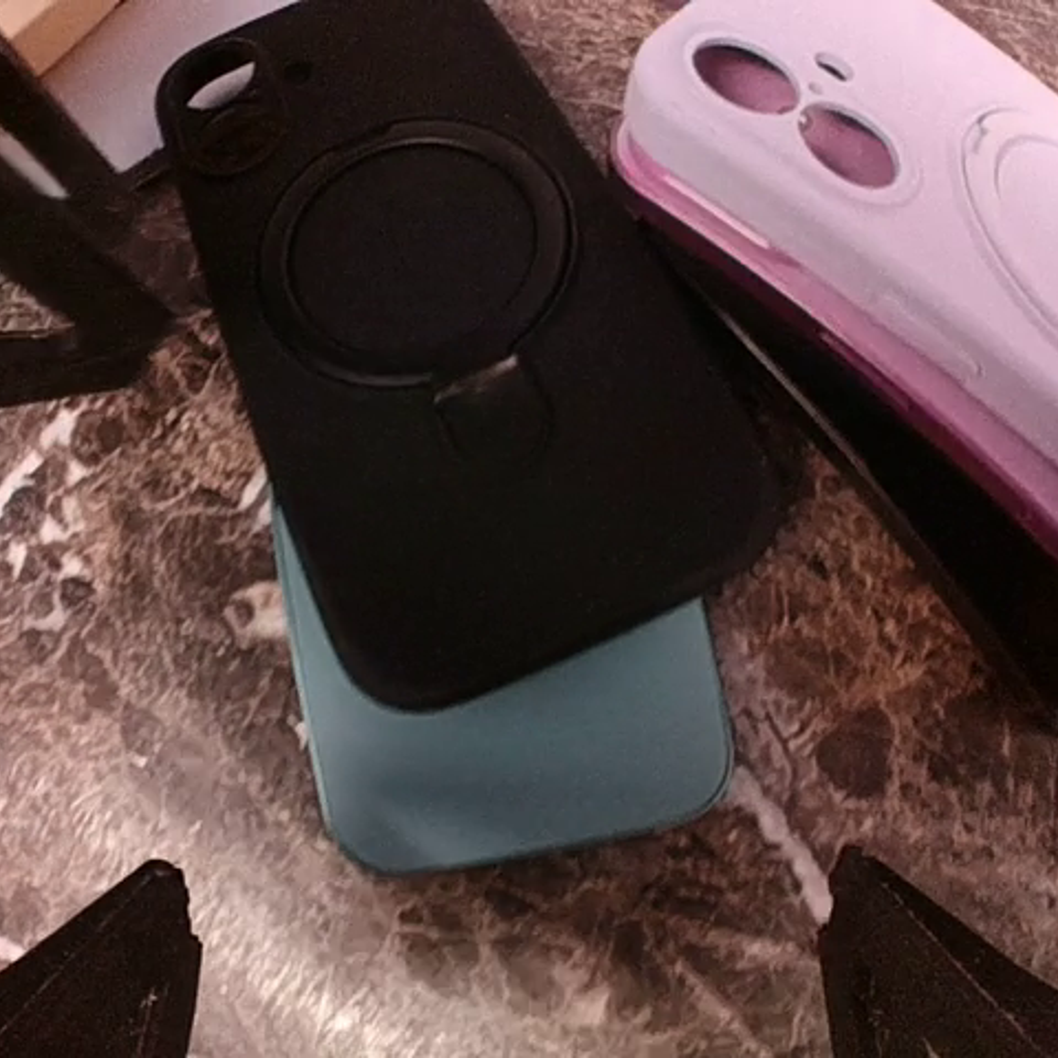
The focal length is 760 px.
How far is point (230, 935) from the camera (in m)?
0.125
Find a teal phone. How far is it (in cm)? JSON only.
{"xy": [605, 748], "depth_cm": 11.9}
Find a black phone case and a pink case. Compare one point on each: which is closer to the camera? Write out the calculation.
Black phone case: pixel (508, 441), depth ≈ 11.7 cm
Pink case: pixel (909, 274), depth ≈ 8.6 cm
Comparison: 8.6 < 11.7
Closer to the camera: pink case
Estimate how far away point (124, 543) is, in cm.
13.9
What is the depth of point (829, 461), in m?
0.131
